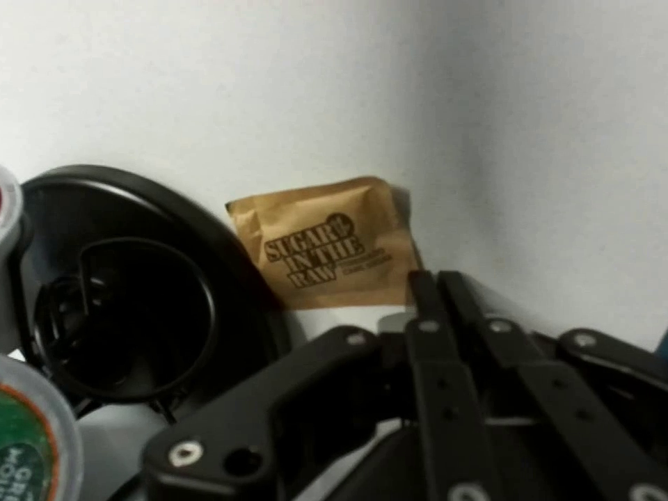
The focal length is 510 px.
> Is the black round lid at <142, 293> less than 40 cm from the camera?
A) Yes
B) No
A
> the depth at the spot at <390, 37>?
A) 14.1 cm
B) 8.8 cm
A
> Which has the lower depth value, the spot at <320, 471> or the spot at <23, 69>?
A) the spot at <23, 69>
B) the spot at <320, 471>
B
> Which has more distance from the camera: the spot at <454, 462> or the brown sachet at <323, 241>?
A) the spot at <454, 462>
B) the brown sachet at <323, 241>
B
> I'm checking: the spot at <325, 350> further than 20 cm from the camera?
A) No
B) Yes
A
> How far into the scene is the spot at <118, 128>, counting from the camera?
A) 9.2 cm
B) 77.8 cm
C) 38.2 cm
D) 18.7 cm
D
> Estimate the real-world distance between the spot at <454, 462> and the brown sachet at <323, 241>.
A) 43.8 cm
B) 10.7 cm
C) 88.5 cm
D) 21.7 cm
B
